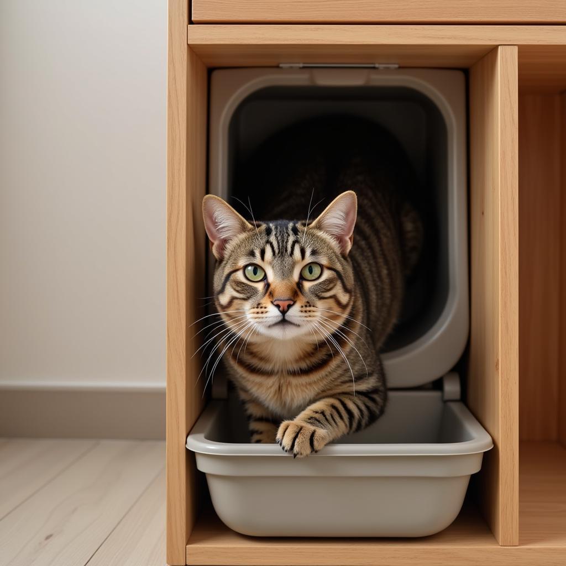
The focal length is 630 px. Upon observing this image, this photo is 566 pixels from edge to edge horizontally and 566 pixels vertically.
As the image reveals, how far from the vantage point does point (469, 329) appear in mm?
1248

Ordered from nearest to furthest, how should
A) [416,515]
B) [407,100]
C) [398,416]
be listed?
[416,515]
[398,416]
[407,100]

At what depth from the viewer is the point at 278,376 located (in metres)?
1.12

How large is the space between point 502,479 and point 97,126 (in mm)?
1324

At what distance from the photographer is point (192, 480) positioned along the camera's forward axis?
3.44 ft

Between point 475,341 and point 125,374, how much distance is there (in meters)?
0.97

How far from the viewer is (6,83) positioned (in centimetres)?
169

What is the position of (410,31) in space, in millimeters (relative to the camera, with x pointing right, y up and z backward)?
(201, 397, -993)

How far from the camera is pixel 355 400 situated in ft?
3.60

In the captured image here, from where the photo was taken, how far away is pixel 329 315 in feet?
3.54

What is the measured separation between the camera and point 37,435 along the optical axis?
1.71 m

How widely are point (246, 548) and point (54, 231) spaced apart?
108 centimetres

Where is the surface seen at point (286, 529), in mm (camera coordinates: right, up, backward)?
(6, -390, -994)

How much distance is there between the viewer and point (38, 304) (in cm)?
173

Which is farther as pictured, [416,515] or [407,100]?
[407,100]

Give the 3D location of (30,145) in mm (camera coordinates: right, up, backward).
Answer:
(-683, 373, -1701)

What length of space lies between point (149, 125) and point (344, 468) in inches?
43.8

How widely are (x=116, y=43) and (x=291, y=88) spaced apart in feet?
1.84

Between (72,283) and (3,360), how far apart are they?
286 mm

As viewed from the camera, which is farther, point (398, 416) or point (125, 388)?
point (125, 388)

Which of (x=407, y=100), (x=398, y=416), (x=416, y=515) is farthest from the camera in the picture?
(x=407, y=100)

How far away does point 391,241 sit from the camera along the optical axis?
149cm

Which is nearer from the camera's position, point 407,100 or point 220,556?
point 220,556
